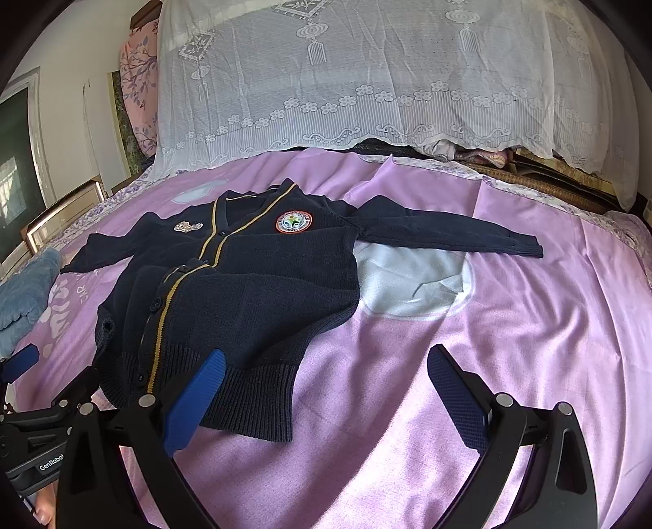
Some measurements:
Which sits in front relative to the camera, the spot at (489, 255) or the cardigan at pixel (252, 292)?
the cardigan at pixel (252, 292)

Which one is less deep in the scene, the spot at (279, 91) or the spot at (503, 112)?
the spot at (503, 112)

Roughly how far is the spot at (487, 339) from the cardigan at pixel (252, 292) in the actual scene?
212 millimeters

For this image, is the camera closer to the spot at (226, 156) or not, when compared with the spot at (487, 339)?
no

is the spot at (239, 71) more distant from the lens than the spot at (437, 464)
yes

